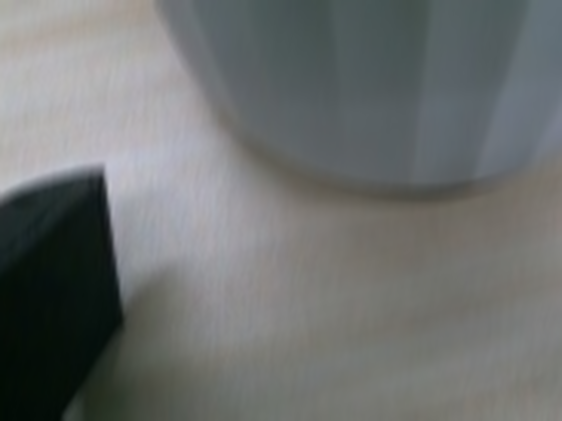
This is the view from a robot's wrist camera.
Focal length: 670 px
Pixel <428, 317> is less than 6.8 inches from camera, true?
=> yes
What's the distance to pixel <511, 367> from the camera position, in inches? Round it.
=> approximately 4 inches
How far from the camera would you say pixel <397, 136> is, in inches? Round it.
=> approximately 3 inches
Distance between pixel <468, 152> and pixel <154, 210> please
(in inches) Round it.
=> approximately 2 inches
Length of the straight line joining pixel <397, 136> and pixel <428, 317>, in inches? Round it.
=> approximately 1 inch
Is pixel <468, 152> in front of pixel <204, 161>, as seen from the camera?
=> yes
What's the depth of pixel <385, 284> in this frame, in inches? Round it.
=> approximately 4 inches
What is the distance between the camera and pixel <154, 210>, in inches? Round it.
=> approximately 4 inches
